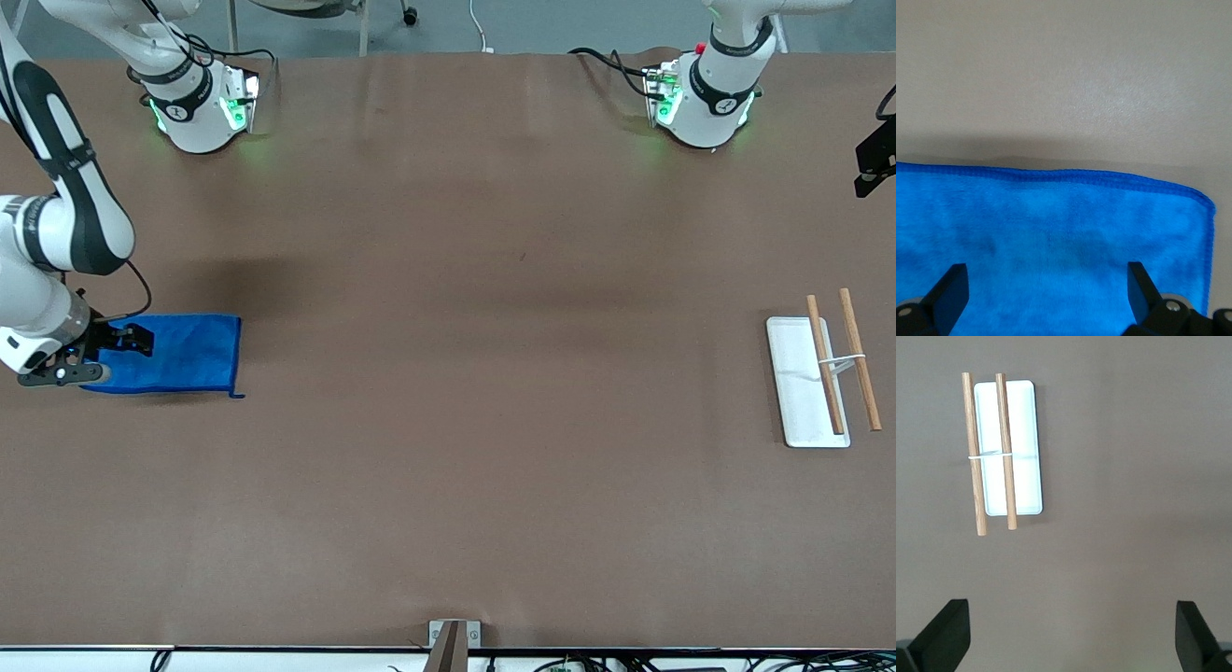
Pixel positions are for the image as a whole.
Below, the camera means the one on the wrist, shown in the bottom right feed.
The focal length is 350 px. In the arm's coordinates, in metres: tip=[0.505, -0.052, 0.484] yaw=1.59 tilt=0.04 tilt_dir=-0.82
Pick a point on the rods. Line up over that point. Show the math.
Rods: at (972, 454)
Spot straight below the gripper: (1097, 491)
Gap right in the image ≈ -0.185 m
Gap up in the image ≈ 0.075 m
Image right, in the arm's axes = (cos(yaw), sin(yaw)) = (cos(1.59), sin(1.59)) = (-0.019, 1.000)
Image up, in the arm's axes = (-sin(yaw), cos(yaw)) = (-1.000, -0.019)
Move = gap right × image right + gap up × image up = -0.185 × (-0.019, 1.000) + 0.075 × (-1.000, -0.019) = (-0.071, -0.186) m
New position = tip + move = (0.505, -0.052) + (-0.071, -0.186) = (0.434, -0.238) m
Length of the move = √((-0.071)² + (-0.186)²) = 0.199 m
Already lined up (within 0.02 m)? 0.199 ≥ 0.02, so no
